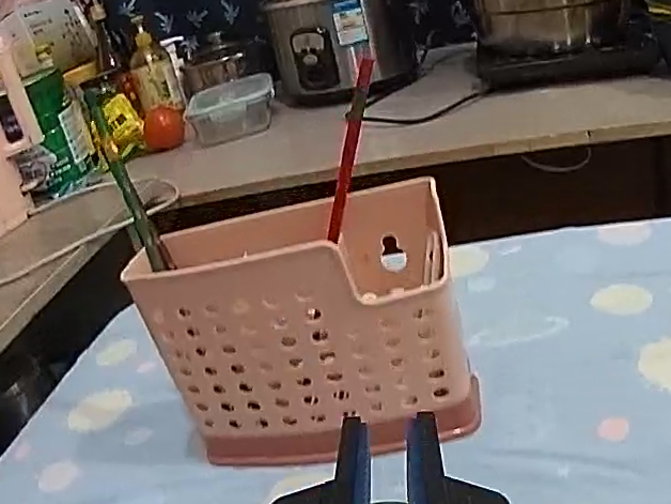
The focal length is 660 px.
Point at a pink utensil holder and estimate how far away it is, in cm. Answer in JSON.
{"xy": [282, 331], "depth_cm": 36.7}
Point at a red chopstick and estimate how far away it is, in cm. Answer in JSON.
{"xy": [342, 191], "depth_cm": 37.9}
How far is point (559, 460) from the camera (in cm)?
35.8
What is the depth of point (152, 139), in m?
1.09
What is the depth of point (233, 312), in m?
0.36
